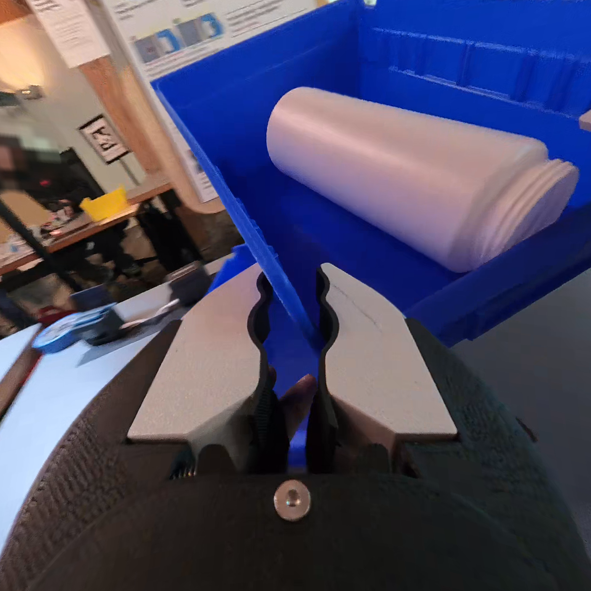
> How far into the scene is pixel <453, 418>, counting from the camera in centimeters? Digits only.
6.6
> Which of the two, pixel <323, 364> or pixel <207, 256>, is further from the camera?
pixel <207, 256>
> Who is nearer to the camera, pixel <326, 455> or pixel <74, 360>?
pixel <326, 455>
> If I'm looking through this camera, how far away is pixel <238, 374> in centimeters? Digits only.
7.6
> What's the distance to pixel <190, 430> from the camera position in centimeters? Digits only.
6.4
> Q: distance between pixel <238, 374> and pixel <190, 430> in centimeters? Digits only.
1.7
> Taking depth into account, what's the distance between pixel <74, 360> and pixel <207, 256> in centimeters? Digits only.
210.1
